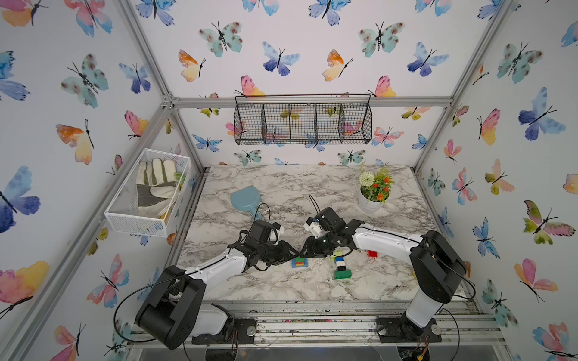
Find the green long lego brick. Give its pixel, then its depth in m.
(338, 275), 0.858 m
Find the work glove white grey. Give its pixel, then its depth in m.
(156, 179), 0.786 m
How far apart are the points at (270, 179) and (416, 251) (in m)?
0.84
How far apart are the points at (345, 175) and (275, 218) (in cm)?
44.9
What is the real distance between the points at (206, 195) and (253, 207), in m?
0.26
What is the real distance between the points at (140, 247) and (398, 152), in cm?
121.8
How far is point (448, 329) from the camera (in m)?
0.77
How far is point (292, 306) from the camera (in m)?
0.82
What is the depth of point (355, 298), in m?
0.83
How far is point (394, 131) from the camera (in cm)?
109.6
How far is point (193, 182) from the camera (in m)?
1.22
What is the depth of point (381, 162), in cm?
124.7
